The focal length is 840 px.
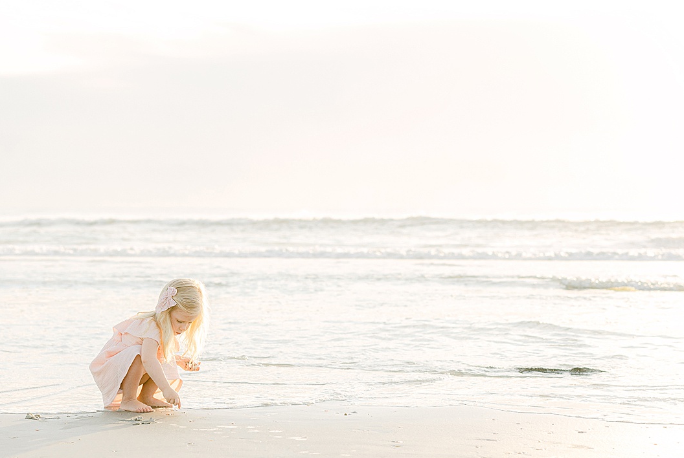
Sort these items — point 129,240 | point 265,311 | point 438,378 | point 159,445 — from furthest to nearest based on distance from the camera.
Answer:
point 129,240 → point 265,311 → point 438,378 → point 159,445

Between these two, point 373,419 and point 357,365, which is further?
point 357,365

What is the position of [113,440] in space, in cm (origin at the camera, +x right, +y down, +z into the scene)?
(-121, 113, 452)

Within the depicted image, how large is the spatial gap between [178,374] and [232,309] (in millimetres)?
5637

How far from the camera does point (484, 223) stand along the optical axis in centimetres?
3437

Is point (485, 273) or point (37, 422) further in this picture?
point (485, 273)

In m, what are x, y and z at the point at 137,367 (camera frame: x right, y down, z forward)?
(-1.29, 0.88, 5.37)

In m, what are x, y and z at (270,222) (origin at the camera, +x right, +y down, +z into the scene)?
(-3.02, -0.28, 35.84)

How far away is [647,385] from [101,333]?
18.4ft

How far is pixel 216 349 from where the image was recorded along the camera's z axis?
8016 mm

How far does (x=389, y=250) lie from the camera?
25.7 meters

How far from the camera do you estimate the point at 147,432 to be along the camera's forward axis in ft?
15.5

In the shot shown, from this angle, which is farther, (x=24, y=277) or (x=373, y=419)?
(x=24, y=277)

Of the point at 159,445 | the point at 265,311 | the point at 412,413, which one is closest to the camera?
the point at 159,445

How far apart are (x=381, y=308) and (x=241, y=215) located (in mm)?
37435

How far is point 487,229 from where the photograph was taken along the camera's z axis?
3285 centimetres

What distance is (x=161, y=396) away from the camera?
5.90 metres

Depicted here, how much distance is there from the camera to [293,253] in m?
25.0

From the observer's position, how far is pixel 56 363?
7310 millimetres

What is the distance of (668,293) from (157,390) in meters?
10.2

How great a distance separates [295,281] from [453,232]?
1795 centimetres

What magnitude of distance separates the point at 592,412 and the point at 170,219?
34.9m

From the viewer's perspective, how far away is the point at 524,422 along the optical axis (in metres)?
4.97
